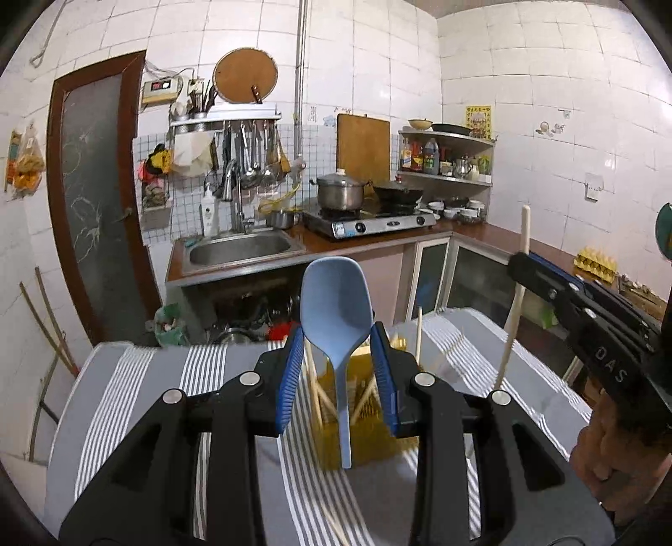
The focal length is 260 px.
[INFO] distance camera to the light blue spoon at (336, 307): 0.12 m
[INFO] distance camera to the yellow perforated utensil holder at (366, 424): 0.24 m
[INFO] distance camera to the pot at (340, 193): 1.23 m
